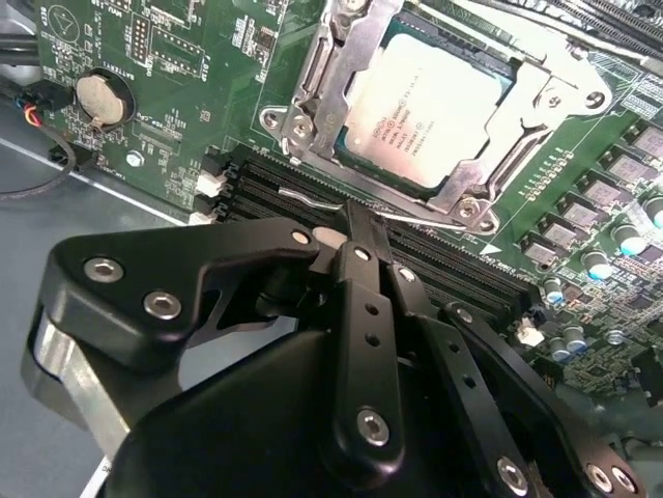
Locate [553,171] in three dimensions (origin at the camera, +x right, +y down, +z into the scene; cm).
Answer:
(8.1, -2.7, 14.7)

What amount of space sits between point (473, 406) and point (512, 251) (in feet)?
0.361

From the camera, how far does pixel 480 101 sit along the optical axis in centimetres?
13.1

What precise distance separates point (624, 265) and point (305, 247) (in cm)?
13.7

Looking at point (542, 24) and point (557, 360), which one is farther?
point (557, 360)

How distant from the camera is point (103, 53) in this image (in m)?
0.158

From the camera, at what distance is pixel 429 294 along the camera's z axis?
193mm

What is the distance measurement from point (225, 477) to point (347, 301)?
4.5 cm

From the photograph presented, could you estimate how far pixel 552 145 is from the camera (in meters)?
0.142

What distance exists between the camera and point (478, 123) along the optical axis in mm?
136

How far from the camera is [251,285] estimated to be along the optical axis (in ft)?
0.343

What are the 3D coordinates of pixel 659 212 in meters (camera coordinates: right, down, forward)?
(0.114, -0.012, 0.140)

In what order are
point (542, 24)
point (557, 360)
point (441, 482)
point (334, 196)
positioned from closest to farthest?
point (441, 482) → point (542, 24) → point (334, 196) → point (557, 360)

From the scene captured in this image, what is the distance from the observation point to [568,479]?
0.257 feet

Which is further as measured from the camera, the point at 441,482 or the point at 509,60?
the point at 509,60

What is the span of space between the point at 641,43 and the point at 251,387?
141mm

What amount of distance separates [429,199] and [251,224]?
82mm

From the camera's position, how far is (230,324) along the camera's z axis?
103mm

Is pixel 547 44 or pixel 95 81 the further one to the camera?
pixel 95 81

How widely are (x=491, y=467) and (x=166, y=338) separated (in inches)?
2.22

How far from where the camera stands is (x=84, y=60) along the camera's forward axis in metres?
0.161

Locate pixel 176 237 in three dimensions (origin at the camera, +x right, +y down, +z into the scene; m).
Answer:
(-0.033, -0.002, 0.087)

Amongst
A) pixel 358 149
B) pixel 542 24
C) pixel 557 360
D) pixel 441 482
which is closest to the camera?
pixel 441 482
